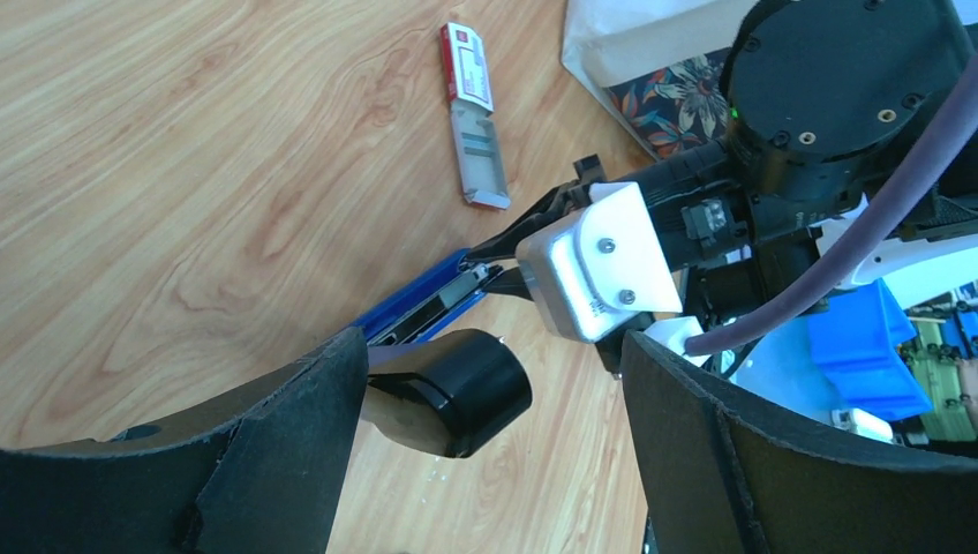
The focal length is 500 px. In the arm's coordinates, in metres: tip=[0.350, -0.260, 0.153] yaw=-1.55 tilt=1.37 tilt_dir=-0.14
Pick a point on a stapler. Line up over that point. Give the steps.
Stapler: pixel (403, 302)
Going straight down, the gripper lands at: (312, 406)
Offset right in the picture ≈ 0.039 m
Offset up in the picture ≈ 0.063 m
Picture right, in the arm's axes = (cos(yaw), sin(yaw)) = (cos(-1.55), sin(-1.55)) = (0.021, -1.000)
Picture up, in the arm's axes = (-sin(yaw), cos(yaw)) = (1.000, 0.021)
Move = offset right × picture right + offset up × picture up = 0.039 × (0.021, -1.000) + 0.063 × (1.000, 0.021) = (0.064, -0.038) m
New position = tip + move = (0.350, -0.260) + (0.064, -0.038) = (0.414, -0.298) m
Distance to move = √(0.064² + (-0.038)²) = 0.074 m
Lined up before the move (within 0.02 m)? 0.074 ≥ 0.02, so no
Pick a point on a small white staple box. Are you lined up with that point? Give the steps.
Small white staple box: pixel (472, 115)
Going straight down, the gripper lands at: (312, 406)
Offset right in the picture ≈ 0.085 m
Offset up in the picture ≈ 0.232 m
Picture right, in the arm's axes = (cos(yaw), sin(yaw)) = (cos(-1.55), sin(-1.55)) = (0.021, -1.000)
Picture up, in the arm's axes = (-sin(yaw), cos(yaw)) = (1.000, 0.021)
Move = offset right × picture right + offset up × picture up = 0.085 × (0.021, -1.000) + 0.232 × (1.000, 0.021) = (0.234, -0.080) m
New position = tip + move = (0.350, -0.260) + (0.234, -0.080) = (0.584, -0.340) m
Distance to move = √(0.234² + (-0.080)²) = 0.247 m
Lined up (within 0.02 m)? 0.247 ≥ 0.02, so no
